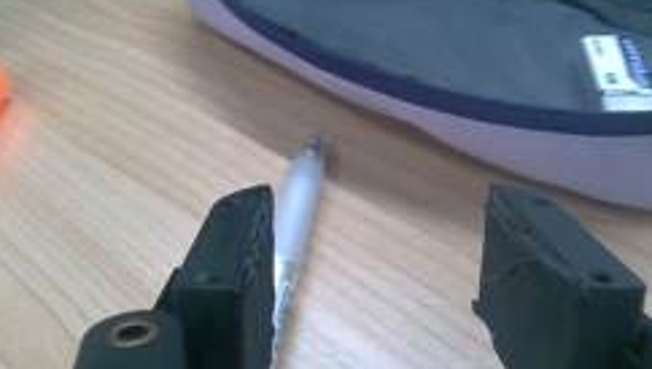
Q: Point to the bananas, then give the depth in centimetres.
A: I can't spot any bananas.
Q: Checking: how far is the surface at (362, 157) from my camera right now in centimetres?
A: 19.5 centimetres
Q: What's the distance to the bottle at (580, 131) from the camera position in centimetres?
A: This photo doesn't show any bottle.
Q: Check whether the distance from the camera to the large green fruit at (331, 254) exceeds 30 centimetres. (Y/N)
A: This photo doesn't show any large green fruit.
